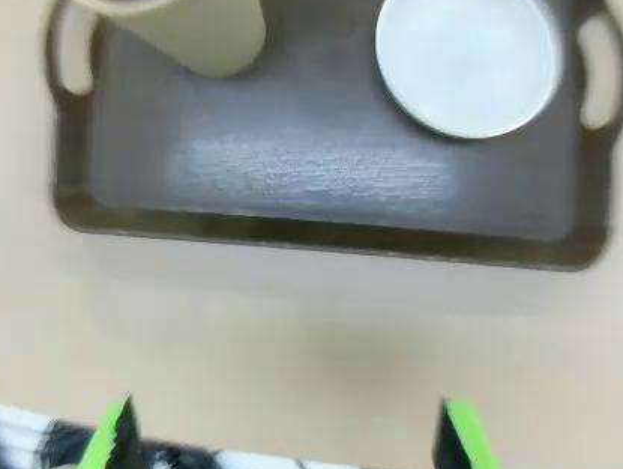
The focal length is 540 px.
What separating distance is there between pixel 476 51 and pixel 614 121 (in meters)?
0.11

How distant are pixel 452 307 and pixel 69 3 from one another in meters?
0.38

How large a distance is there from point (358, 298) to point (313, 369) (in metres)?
0.06

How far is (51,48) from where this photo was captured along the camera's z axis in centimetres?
34.8

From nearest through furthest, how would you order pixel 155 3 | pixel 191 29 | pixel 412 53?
1. pixel 155 3
2. pixel 191 29
3. pixel 412 53

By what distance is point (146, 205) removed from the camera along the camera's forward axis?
380mm

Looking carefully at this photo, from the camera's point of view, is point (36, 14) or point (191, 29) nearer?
point (191, 29)

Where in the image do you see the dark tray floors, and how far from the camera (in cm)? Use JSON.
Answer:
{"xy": [305, 142], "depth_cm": 37.1}

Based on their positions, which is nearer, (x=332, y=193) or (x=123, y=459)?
(x=123, y=459)

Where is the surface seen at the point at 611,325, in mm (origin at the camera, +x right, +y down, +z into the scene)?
(227, 66, 364)

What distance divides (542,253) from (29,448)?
0.59m

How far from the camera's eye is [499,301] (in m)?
0.37

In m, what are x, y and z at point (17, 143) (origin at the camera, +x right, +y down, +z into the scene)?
(-0.233, -0.075, 0.388)

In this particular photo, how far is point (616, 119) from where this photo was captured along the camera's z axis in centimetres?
33.3

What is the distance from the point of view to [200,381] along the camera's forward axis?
1.266ft

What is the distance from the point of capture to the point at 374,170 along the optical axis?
36.9cm

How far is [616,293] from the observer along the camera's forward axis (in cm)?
36.4

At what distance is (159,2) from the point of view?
21.0cm
